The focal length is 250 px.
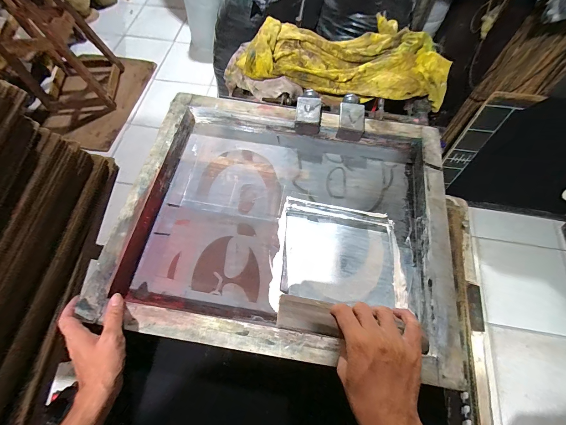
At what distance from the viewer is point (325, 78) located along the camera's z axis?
1.902 ft

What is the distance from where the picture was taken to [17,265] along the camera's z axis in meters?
0.483

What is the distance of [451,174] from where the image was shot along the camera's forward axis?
114.6 centimetres

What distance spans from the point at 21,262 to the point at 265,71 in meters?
0.626

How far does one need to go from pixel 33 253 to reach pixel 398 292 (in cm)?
70.6

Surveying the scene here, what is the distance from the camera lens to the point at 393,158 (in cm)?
55.6

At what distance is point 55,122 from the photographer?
1.452 metres

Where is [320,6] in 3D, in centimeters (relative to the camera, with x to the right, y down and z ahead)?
(14.9, -82.9, 102.2)

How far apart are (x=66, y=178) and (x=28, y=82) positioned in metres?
1.535

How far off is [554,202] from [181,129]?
1.593m

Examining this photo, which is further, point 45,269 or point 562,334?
point 562,334

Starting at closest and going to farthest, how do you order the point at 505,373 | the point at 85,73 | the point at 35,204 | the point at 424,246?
the point at 424,246 < the point at 35,204 < the point at 505,373 < the point at 85,73

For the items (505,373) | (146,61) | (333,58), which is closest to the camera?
(333,58)

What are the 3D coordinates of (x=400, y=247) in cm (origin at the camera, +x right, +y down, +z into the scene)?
(22.1, 6.6, 47.6)

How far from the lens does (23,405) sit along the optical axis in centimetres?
48.6

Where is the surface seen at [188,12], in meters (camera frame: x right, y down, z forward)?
(-0.575, -1.219, 1.554)

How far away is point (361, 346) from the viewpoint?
27.9cm

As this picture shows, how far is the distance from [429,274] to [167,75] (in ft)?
6.157

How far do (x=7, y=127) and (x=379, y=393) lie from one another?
2.370 feet

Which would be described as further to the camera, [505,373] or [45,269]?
[505,373]

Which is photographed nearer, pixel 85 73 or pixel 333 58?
pixel 333 58

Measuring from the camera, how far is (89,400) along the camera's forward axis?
12.26 inches

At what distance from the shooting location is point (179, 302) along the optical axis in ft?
1.397
